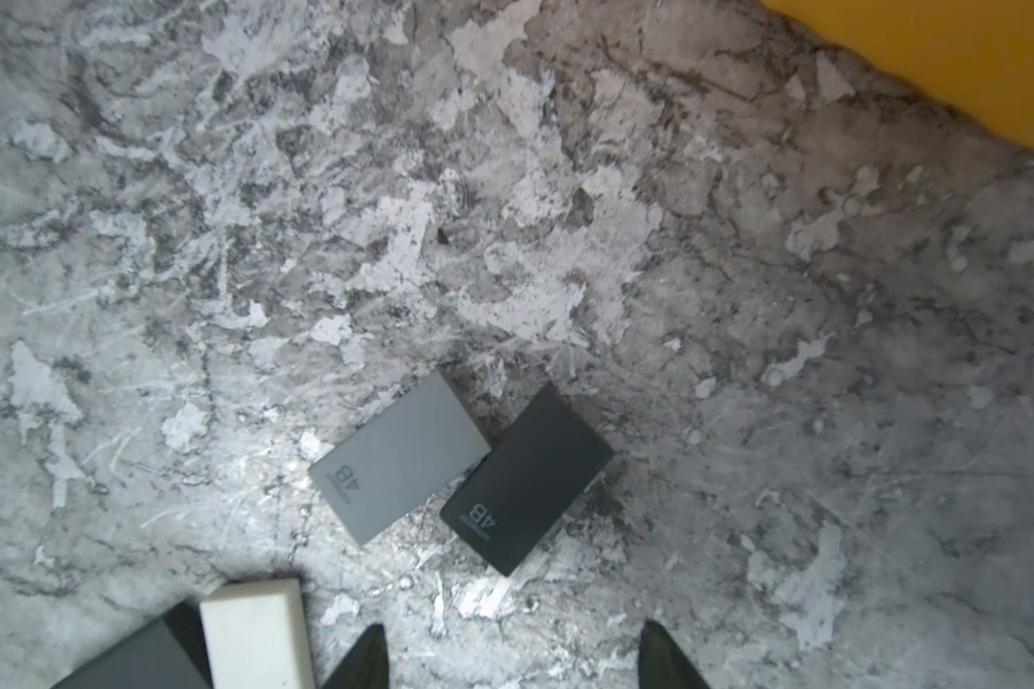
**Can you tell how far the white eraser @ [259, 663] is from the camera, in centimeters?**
roughly 13 cm

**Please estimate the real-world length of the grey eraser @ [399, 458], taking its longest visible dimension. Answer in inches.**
roughly 2 in

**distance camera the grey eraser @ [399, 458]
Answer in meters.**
roughly 0.13 m

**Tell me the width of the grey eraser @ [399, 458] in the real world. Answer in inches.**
roughly 1 in

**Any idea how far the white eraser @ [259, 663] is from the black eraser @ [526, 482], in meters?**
roughly 0.09 m

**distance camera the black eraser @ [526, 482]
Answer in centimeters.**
roughly 13 cm

